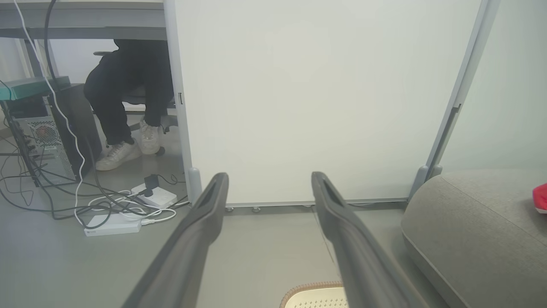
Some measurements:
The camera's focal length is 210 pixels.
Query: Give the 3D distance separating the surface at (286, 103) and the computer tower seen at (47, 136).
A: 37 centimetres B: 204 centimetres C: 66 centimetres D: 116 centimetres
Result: D: 116 centimetres
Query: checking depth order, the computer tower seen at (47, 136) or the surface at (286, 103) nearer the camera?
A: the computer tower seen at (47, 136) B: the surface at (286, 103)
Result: B: the surface at (286, 103)
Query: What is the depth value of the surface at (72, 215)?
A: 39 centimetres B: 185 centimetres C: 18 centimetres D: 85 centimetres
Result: D: 85 centimetres
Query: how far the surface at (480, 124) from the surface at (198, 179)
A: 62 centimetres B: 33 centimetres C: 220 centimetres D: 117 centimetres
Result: D: 117 centimetres
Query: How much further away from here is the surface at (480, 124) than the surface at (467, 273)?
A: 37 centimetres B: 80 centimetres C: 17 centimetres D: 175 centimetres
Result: A: 37 centimetres
